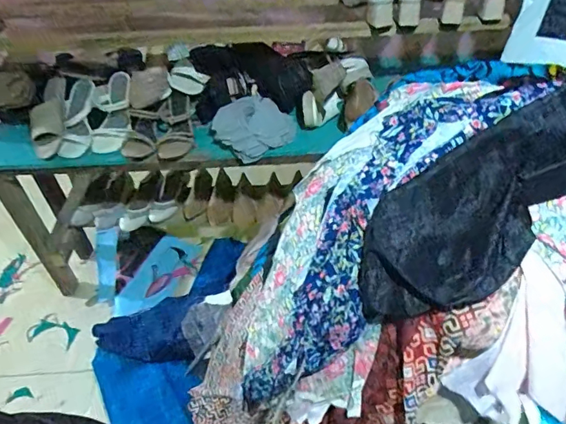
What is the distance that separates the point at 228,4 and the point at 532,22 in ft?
2.370

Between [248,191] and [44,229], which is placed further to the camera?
[248,191]

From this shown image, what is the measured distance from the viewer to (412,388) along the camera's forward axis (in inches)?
28.94

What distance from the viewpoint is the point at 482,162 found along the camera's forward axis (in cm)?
66.4

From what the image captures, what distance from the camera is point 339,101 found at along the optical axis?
47.38 inches

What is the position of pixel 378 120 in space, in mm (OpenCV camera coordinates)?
(173, -164, 820)

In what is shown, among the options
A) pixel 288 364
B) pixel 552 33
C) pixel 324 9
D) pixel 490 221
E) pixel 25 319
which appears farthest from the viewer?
pixel 25 319

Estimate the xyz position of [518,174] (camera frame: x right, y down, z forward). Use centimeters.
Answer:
(35.9, -5.6, 67.3)

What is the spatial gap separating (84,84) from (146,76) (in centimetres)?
15.6

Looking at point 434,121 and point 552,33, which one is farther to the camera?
point 552,33

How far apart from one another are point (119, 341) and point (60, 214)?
0.423 metres

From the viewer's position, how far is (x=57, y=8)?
1132 mm

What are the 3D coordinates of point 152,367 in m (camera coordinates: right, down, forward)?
(-0.380, 0.458, 1.340)

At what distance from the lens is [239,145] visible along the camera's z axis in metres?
1.143

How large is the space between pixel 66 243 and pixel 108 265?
241mm

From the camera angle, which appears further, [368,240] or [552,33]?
[552,33]

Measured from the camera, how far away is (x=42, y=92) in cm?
116.9

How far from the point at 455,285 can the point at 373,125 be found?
12.76 inches

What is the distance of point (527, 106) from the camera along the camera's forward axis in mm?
700

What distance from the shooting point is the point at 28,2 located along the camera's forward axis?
1116mm

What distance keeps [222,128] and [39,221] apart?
611mm

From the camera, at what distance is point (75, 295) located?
1597 millimetres

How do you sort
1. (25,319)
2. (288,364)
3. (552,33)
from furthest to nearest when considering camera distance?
1. (25,319)
2. (552,33)
3. (288,364)
